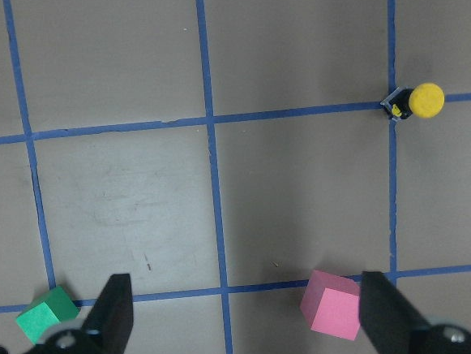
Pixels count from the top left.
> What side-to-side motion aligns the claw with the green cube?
0.233 m left
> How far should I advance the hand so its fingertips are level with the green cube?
0.295 m
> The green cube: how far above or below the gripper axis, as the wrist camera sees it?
0.184 m down
